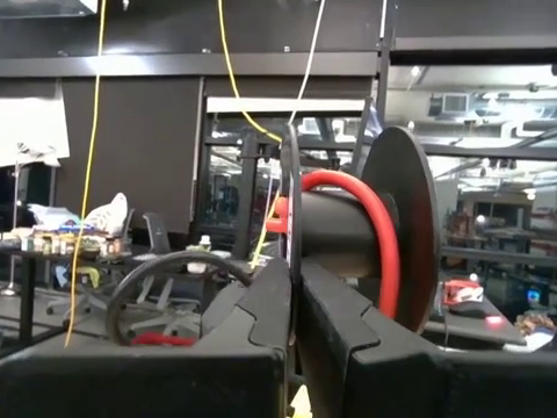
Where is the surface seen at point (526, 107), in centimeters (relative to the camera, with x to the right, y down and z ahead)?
(225.3, -92.7, 358.8)

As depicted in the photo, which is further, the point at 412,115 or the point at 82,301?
the point at 412,115

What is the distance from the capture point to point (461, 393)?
0.036 metres

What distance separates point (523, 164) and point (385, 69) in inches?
60.89

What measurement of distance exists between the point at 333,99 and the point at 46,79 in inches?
117.06

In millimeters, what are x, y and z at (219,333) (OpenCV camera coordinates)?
(-10, 21, 63)

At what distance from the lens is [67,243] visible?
2163 mm

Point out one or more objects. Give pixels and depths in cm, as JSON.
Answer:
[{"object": "spool", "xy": [363, 239], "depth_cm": 13.1}]

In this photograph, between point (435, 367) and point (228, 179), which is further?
point (228, 179)

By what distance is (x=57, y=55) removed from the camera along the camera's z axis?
383.1 cm

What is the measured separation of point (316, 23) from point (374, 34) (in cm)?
55.2

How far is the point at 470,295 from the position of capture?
111.6 centimetres

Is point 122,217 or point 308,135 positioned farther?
point 308,135

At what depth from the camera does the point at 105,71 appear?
12.110 feet

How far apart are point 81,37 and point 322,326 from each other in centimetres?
464.1

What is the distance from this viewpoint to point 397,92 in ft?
12.294

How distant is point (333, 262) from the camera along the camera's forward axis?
131 mm

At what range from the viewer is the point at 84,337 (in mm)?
2989
